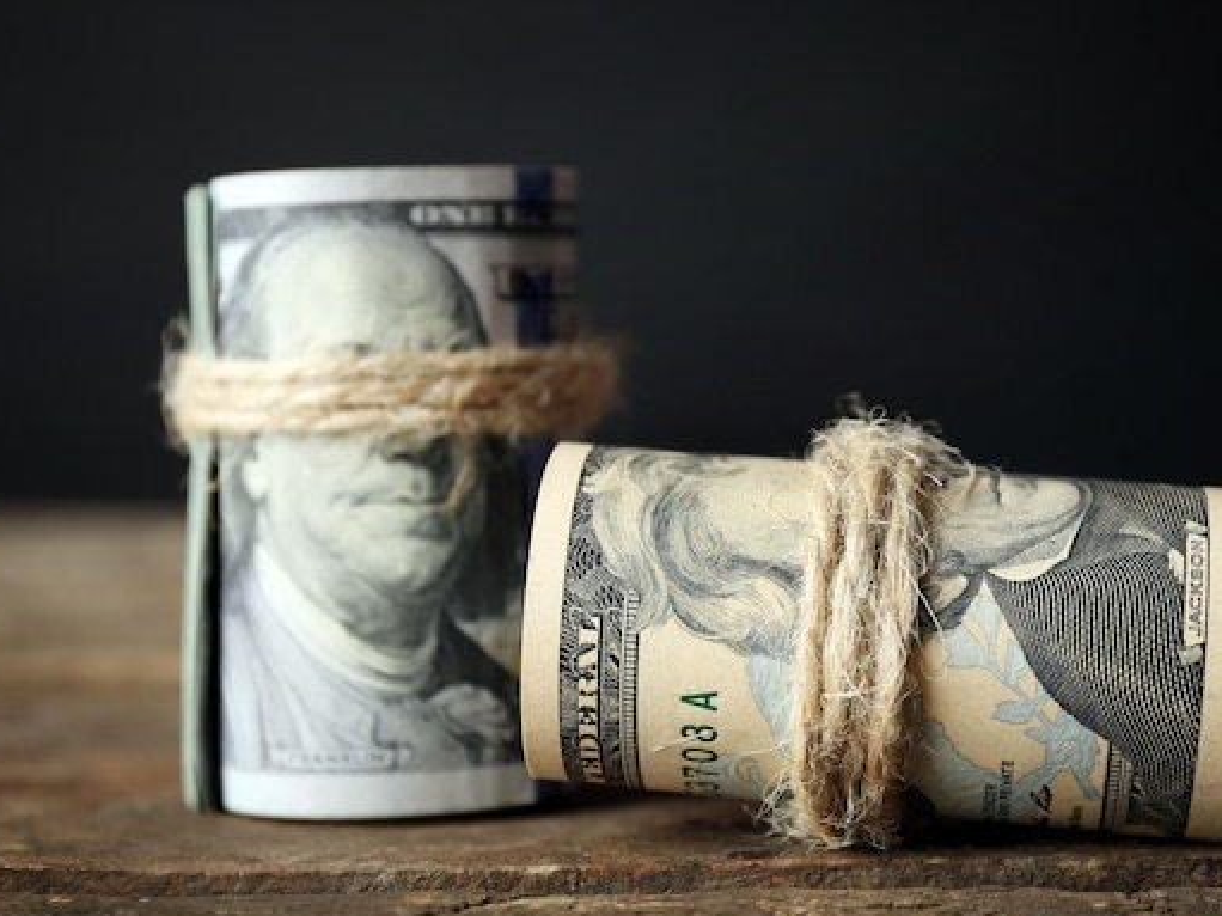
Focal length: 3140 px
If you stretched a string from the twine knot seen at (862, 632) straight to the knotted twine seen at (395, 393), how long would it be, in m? approximately 0.057 m
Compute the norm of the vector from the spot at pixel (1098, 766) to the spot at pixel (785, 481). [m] approximately 0.040 m
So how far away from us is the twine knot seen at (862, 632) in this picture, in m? approximately 0.289 m
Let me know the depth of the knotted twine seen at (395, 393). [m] approximately 0.315 m
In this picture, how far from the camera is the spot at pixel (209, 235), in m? approximately 0.330 m
